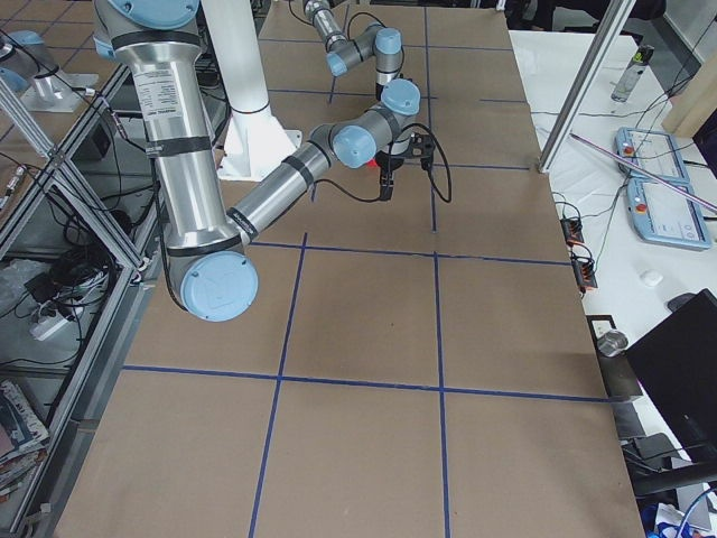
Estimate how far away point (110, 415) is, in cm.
97.7
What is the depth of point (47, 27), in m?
2.073
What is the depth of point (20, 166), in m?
1.476
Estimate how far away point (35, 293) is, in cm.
196.4
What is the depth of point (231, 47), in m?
1.105
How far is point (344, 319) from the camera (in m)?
1.118
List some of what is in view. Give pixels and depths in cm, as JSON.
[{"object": "plastic bottle", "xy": [642, 57], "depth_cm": 170.7}, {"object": "aluminium frame post", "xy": [617, 19], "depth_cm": 101.6}, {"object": "grabber reacher stick", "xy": [709, 205], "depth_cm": 141.7}, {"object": "metal cup", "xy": [612, 342], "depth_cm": 109.3}, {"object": "stack of books", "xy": [24, 439], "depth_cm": 153.0}, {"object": "black laptop", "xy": [676, 361], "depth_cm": 85.5}]
